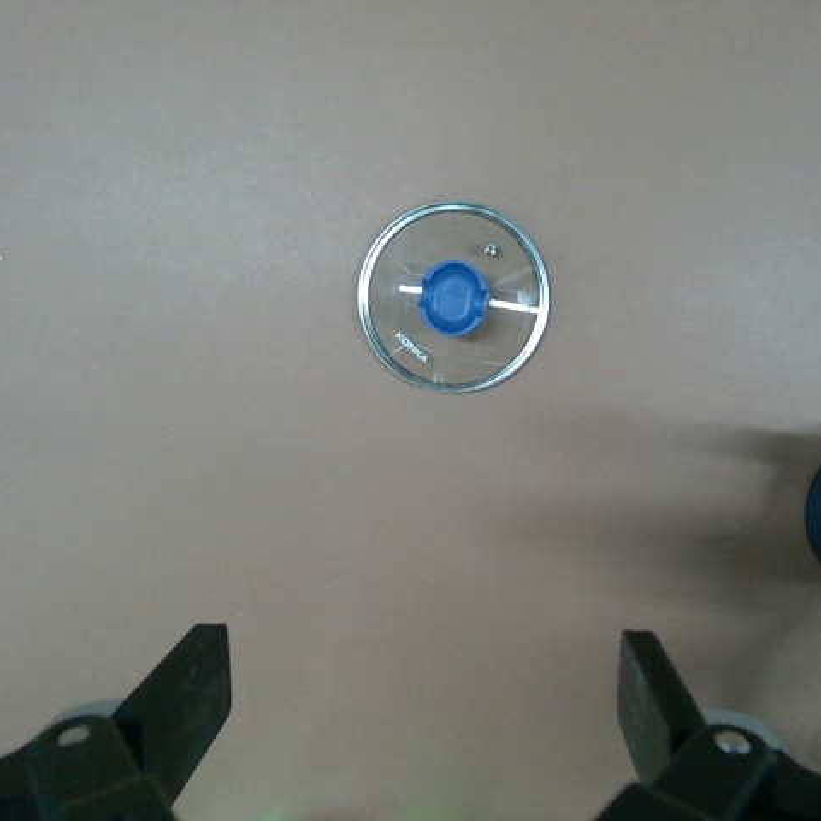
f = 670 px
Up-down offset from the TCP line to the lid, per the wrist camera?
Up: 14.1 centimeters.

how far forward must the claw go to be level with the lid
39.9 centimeters.

